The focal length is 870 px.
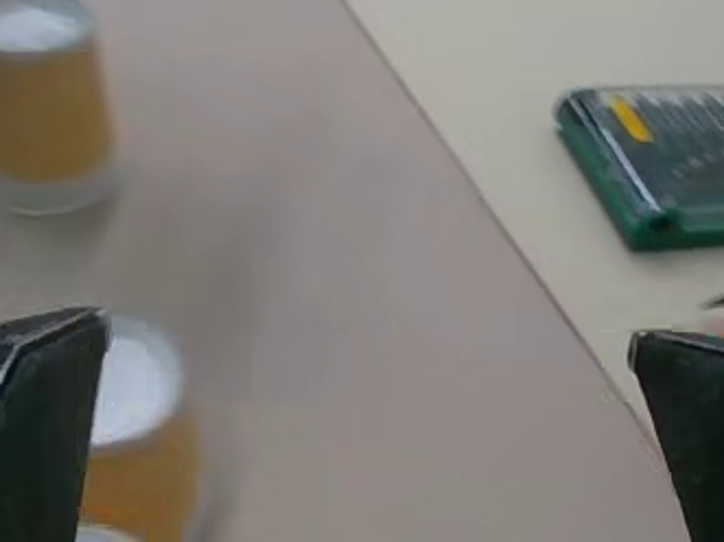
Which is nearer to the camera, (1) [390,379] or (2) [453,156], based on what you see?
(1) [390,379]

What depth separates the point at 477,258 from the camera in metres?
0.44

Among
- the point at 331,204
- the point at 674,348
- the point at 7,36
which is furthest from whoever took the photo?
the point at 331,204

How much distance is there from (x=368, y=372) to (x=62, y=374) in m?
0.29

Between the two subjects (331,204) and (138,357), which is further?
(331,204)

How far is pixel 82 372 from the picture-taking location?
0.09 metres

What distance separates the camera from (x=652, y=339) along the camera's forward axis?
0.10 metres

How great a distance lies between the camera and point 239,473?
0.32m

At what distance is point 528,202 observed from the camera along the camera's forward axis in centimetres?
46.9

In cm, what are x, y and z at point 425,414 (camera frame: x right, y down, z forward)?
(2.6, 6.0, 36.0)

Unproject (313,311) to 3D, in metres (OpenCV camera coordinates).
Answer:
(-0.022, 0.018, 0.387)

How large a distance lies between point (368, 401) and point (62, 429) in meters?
0.28

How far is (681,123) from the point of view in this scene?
494mm

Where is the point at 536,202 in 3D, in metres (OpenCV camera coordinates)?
(0.093, -0.037, 0.471)

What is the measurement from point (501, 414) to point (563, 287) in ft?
0.29

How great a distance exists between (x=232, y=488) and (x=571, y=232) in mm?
234

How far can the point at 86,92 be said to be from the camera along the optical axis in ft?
1.21

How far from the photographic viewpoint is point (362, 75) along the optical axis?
1.754ft

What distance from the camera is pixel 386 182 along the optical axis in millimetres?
466

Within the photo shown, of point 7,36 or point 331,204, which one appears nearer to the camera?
point 7,36

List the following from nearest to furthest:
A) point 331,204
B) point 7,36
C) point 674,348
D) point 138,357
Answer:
point 674,348 → point 138,357 → point 7,36 → point 331,204

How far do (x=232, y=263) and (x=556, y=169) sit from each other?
0.664ft

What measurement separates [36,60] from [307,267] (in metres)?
0.15
